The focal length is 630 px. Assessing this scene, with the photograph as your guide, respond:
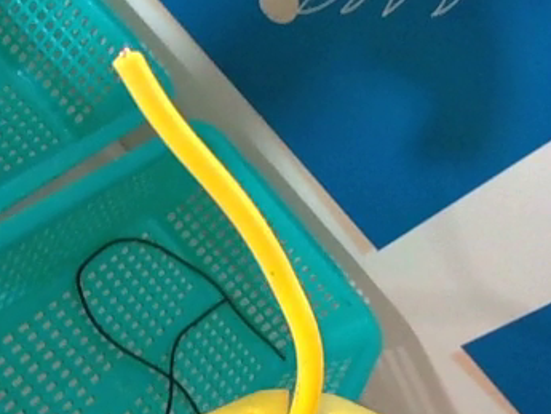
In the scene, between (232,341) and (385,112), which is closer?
(385,112)

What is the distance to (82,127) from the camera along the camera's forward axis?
1.881 ft

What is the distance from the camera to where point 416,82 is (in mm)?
509

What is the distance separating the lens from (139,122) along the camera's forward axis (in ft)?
1.631

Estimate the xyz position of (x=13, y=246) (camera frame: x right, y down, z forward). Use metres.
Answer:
(-0.158, 0.024, 0.381)

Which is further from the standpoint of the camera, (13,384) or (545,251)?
(545,251)

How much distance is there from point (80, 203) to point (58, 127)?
176mm

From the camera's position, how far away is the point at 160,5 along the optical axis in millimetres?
570

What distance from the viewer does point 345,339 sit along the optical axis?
1.852 feet

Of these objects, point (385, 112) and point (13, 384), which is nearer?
point (13, 384)

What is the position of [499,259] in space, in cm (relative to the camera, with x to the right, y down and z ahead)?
(19.7, 4.7, 54.8)

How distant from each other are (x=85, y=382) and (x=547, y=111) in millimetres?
405

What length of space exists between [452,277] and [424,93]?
17.5 cm

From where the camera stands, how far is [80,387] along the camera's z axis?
1.517 ft

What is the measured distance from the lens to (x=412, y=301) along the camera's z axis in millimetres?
603

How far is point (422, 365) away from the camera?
632 mm

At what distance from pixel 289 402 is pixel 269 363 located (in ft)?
1.711
